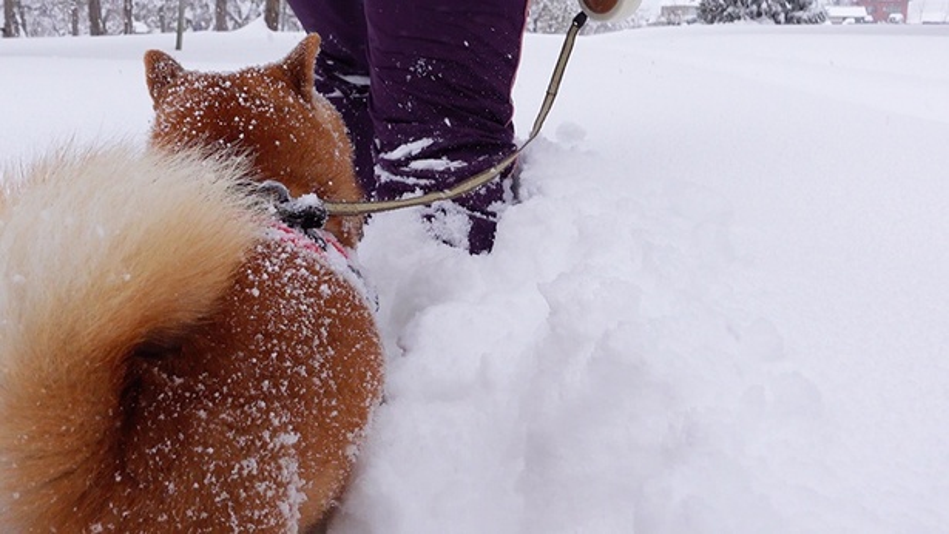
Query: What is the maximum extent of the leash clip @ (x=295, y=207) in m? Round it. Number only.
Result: 0.07
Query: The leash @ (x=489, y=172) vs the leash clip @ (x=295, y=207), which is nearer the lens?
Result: leash clip
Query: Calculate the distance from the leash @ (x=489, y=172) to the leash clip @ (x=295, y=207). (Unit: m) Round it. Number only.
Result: 0.36
